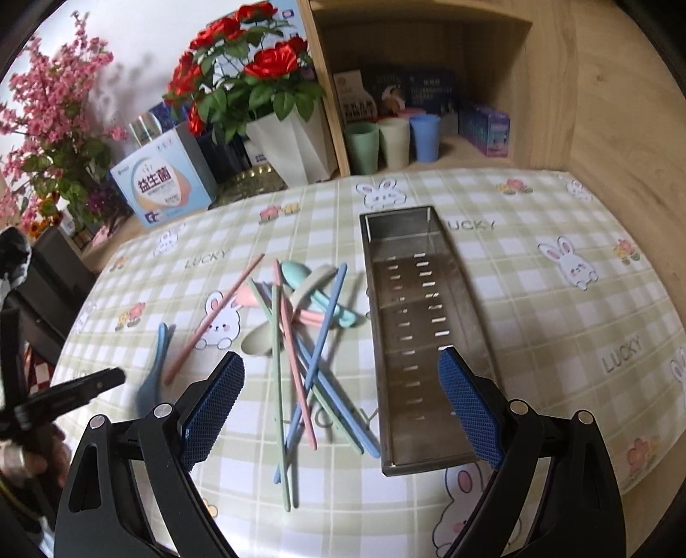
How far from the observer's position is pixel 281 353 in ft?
0.87

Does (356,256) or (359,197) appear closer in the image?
(356,256)

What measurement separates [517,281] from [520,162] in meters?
0.41

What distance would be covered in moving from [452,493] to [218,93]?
1.785 ft

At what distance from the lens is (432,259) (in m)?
0.31

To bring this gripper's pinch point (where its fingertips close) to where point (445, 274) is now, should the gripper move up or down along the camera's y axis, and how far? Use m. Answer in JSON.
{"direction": "up", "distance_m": 0.048}

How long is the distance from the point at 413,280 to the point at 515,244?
0.522 feet

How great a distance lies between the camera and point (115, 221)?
77.3 cm

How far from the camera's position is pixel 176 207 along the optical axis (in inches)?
24.12

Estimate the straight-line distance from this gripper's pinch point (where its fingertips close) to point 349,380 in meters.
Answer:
0.12

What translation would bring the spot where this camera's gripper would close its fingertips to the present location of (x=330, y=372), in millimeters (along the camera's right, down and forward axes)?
(-9, 46, 112)

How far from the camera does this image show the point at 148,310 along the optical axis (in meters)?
0.36

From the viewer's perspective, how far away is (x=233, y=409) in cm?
22.9

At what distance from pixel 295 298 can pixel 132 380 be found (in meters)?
0.27

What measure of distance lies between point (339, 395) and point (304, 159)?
43.8cm

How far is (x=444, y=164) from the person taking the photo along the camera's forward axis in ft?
1.69

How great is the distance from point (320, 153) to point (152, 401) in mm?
508

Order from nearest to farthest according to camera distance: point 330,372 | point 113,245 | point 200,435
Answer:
point 200,435
point 330,372
point 113,245

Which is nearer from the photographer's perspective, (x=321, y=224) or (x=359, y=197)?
(x=321, y=224)

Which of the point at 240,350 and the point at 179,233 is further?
the point at 179,233

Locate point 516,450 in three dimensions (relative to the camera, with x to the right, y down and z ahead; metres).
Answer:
(0.049, 0.045, 0.050)

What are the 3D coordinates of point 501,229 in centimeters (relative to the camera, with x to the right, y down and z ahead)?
(23.3, -8.0, 32.2)

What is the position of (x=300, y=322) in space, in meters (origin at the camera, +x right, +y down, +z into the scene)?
(-0.041, 0.040, 0.283)

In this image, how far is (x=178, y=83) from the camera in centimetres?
27.6

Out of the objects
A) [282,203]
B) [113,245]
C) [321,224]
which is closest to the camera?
[321,224]

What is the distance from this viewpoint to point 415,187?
1.400 feet

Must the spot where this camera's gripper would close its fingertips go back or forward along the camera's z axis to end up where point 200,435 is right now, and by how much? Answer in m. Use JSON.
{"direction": "back", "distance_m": 0.061}
